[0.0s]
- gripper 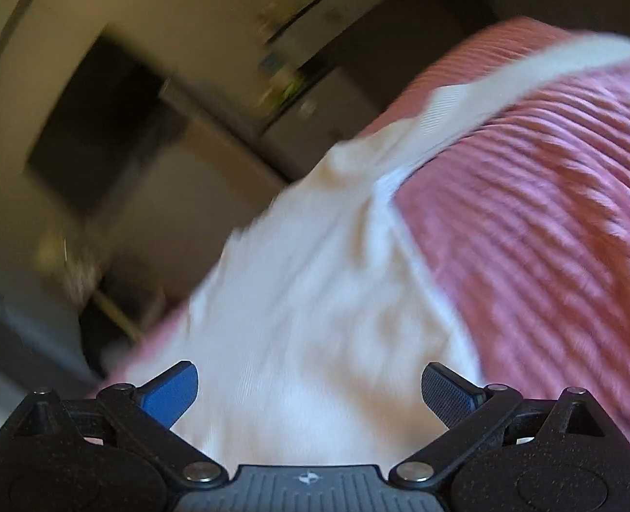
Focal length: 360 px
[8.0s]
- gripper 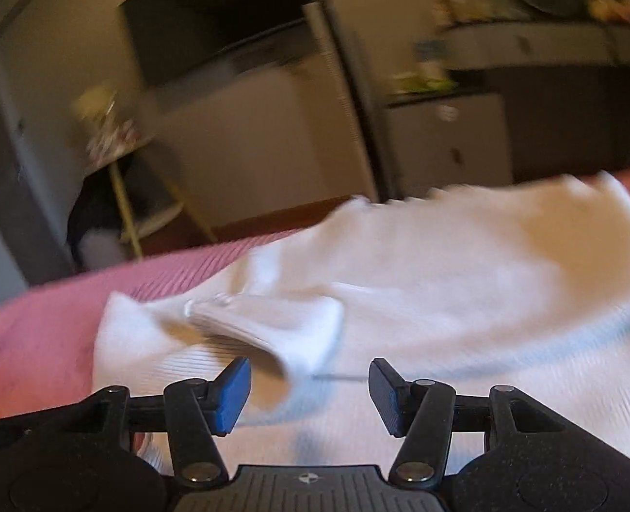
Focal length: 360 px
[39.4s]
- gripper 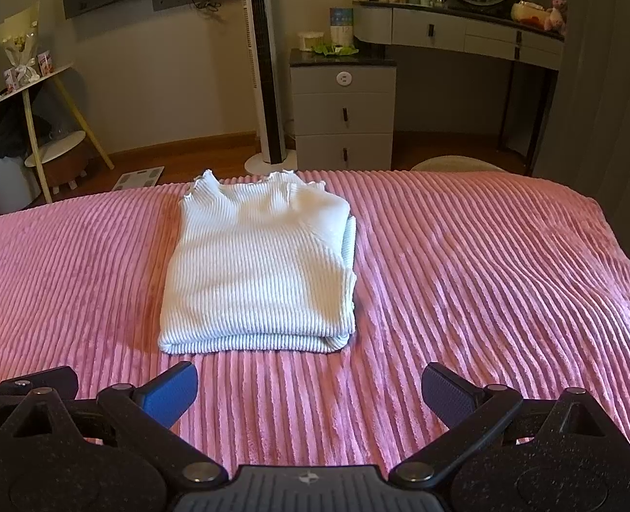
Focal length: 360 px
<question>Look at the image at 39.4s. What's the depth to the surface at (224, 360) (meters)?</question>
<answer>The depth is 0.31 m.</answer>
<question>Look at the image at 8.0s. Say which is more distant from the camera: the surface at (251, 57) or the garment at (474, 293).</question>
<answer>It would be the surface at (251, 57).</answer>
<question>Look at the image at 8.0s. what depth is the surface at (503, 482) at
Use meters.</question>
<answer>0.05 m, roughly.</answer>
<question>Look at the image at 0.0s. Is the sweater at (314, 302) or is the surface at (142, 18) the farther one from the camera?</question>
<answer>The surface at (142, 18), I'd say.</answer>
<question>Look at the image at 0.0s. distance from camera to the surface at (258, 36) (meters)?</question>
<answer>About 1.47 m.</answer>
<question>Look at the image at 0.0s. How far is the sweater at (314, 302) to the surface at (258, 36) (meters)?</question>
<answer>Straight line: 1.57 m.</answer>
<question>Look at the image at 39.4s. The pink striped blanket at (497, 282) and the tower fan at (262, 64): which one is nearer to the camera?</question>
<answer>The pink striped blanket is closer to the camera.</answer>
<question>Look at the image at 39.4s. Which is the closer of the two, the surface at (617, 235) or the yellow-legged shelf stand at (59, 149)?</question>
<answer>Going with the surface at (617, 235).</answer>
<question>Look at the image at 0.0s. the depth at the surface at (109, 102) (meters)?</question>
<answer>1.53 m, roughly.</answer>
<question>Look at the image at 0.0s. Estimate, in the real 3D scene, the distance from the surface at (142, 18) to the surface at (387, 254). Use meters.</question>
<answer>About 1.79 m.</answer>
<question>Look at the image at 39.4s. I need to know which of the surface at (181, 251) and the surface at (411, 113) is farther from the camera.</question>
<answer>I think the surface at (411, 113).</answer>
